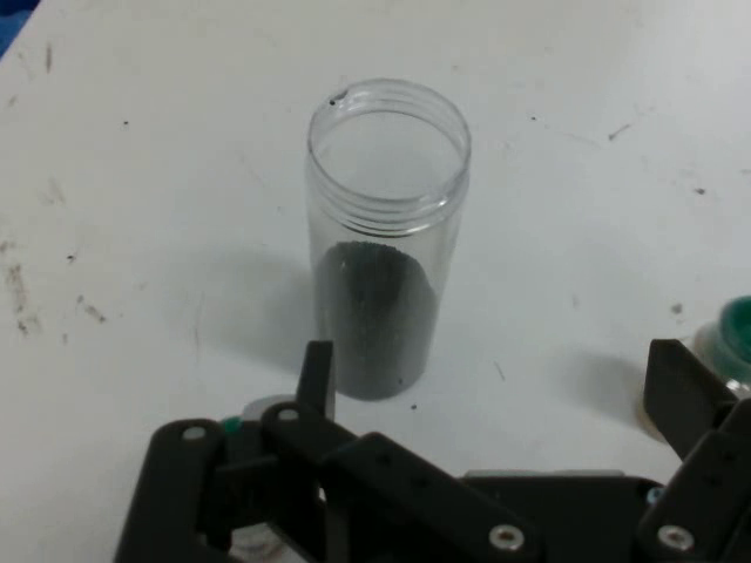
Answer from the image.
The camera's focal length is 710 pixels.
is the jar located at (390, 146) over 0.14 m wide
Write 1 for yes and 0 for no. 0
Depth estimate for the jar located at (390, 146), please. 0.270 m
